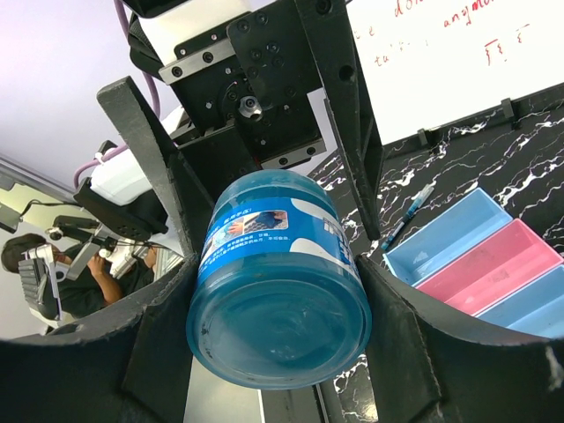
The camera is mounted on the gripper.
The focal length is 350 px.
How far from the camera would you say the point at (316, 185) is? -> 16.1 cm
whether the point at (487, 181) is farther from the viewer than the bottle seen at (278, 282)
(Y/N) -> Y
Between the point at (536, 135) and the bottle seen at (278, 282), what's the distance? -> 59.8 cm
